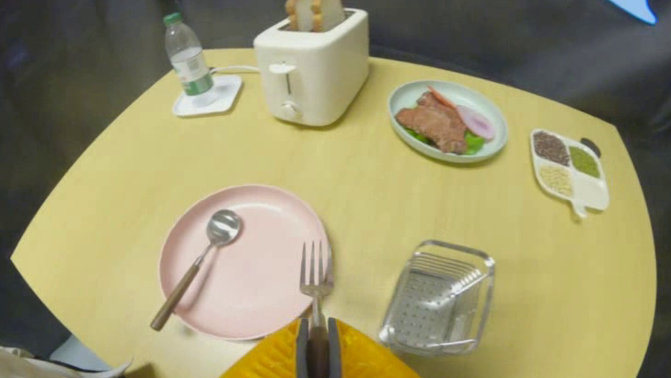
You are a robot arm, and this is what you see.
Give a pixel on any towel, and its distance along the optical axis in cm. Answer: I can't find the towel in this picture.
What is the distance between the camera and the plate @ x=251, y=293? Round it. Answer: 31 cm
please estimate depth for point x=321, y=47
Round it. Answer: 36 cm
How much further from the camera does point x=205, y=41 appear to be than point x=340, y=302? Round it. Answer: 50 cm
